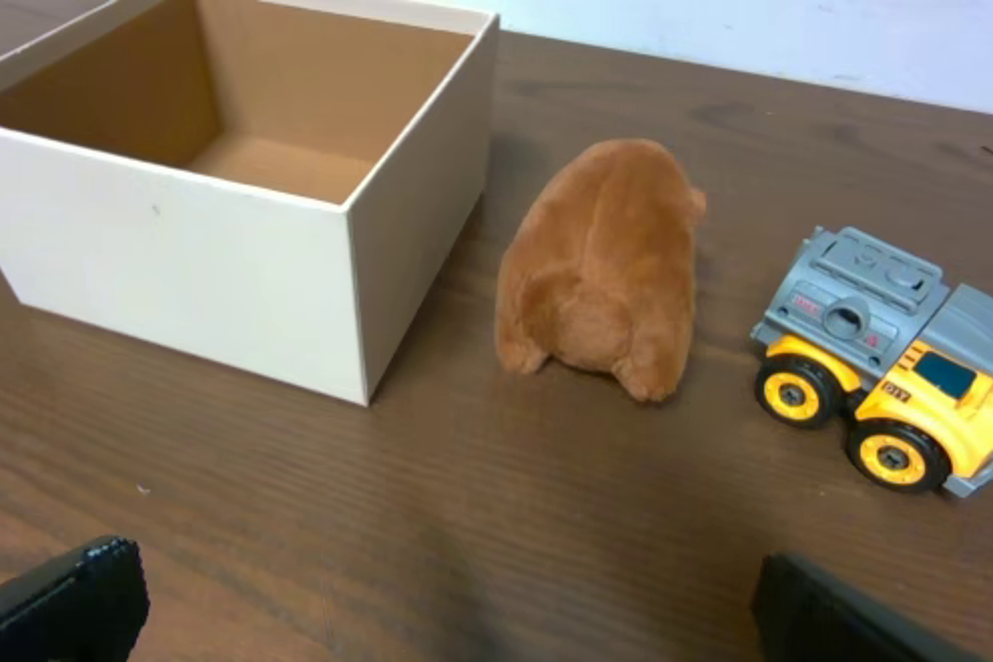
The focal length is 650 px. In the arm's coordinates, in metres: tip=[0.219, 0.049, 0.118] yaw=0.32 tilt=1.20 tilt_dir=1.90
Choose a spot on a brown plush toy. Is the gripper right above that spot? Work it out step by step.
Brown plush toy: at (598, 259)
Spot straight below the gripper: below the picture
Error right in the picture ≈ 0.057 m
Error up in the picture ≈ 0.161 m
Picture right, in the arm's axes = (cos(yaw), sin(yaw)) = (cos(0.32), sin(0.32)) = (0.949, 0.315)
Picture up, in the arm's axes = (-sin(yaw), cos(yaw)) = (-0.315, 0.949)
Move = error right * picture right + error up * picture up = 0.057 * (0.949, 0.315) + 0.161 * (-0.315, 0.949) = (0.003, 0.171) m
New position = tip + move = (0.219, 0.049) + (0.003, 0.171) = (0.222, 0.220) m
Length of the move = sqrt(0.003^2 + 0.171^2) = 0.171 m
Lined up (within 0.02 m)? 0.171 >= 0.02, so no
